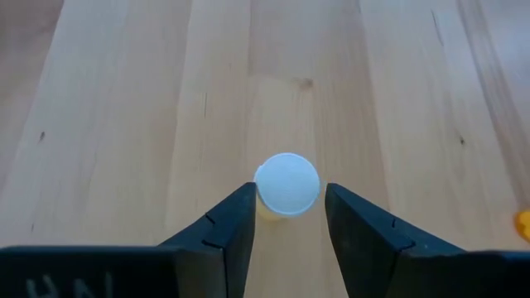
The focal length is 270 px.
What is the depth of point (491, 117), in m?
0.213
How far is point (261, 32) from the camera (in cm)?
21.5
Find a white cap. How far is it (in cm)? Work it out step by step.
Position in the image: (286, 176)
Opposite edges: (265, 206), (309, 162)
Size in pixels = √((309 − 265)² + (206 − 162)²) = 62 px
Real size ≈ 2.6 cm
Depth = focal length × real size ÷ size in pixels = 270 × 2.6 ÷ 62 = 11.3 cm
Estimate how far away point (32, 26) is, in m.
0.194
